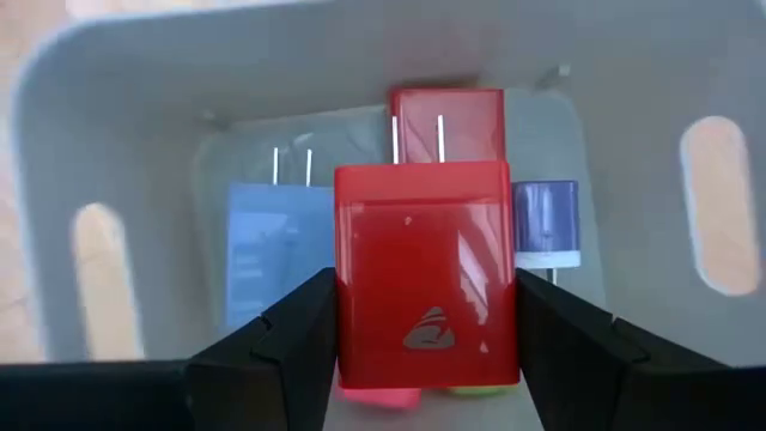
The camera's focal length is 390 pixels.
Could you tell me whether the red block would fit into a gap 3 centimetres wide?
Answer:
No
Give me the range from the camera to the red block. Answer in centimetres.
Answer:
9.1 centimetres
